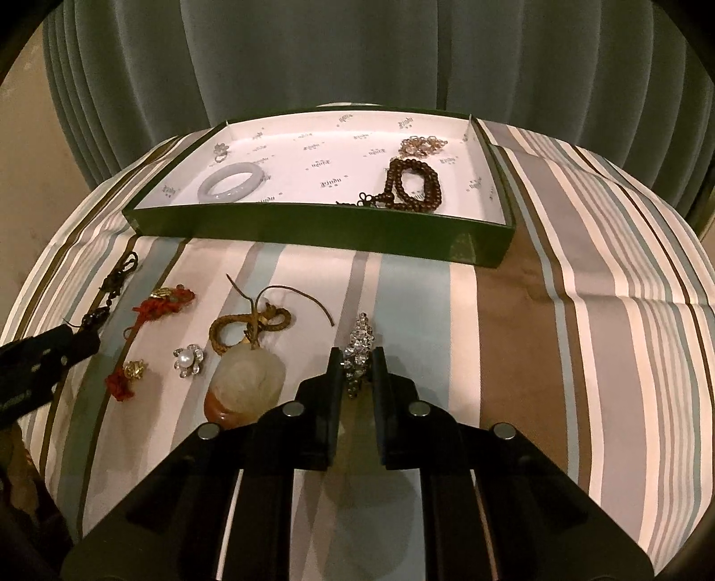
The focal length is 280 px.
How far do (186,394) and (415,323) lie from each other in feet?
0.431

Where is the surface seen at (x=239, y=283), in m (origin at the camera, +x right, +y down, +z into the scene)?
(-0.076, -0.004, 0.167)

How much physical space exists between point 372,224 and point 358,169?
0.114 meters

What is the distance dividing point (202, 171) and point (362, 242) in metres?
0.254

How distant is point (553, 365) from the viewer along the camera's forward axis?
0.386 ft

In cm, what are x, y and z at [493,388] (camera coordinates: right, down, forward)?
(6.6, 4.8, 11.6)

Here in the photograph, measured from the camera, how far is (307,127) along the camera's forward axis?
30.4 cm

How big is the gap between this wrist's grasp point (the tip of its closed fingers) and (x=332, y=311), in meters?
0.035

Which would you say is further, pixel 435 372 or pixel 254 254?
pixel 254 254

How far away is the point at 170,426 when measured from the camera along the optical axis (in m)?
0.110

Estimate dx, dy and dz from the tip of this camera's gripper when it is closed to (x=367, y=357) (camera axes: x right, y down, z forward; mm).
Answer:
(3, -6, -5)

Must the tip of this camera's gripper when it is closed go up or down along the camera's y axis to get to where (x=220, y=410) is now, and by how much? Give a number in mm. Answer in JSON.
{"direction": "down", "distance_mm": 21}

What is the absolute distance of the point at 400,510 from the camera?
0.087 m

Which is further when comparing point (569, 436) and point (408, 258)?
point (408, 258)

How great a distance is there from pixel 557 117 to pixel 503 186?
68.0cm

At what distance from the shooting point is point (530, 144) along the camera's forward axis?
32.0 centimetres

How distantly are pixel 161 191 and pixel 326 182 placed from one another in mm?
190

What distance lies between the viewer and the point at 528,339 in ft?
0.422

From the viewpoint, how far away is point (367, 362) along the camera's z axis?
12.2cm

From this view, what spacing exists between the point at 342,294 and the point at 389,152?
180 mm

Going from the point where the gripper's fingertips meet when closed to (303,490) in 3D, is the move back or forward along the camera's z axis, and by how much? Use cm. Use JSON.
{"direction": "back", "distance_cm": 3.5}

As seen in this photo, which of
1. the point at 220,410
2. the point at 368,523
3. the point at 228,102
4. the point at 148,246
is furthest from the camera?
the point at 228,102

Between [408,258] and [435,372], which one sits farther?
[408,258]

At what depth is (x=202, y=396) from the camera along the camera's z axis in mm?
122

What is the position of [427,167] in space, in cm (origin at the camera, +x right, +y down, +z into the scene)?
(5.8, -10.2, 21.0)

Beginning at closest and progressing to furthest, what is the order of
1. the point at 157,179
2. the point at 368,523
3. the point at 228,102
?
the point at 368,523 < the point at 157,179 < the point at 228,102

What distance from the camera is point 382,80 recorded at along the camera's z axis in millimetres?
513
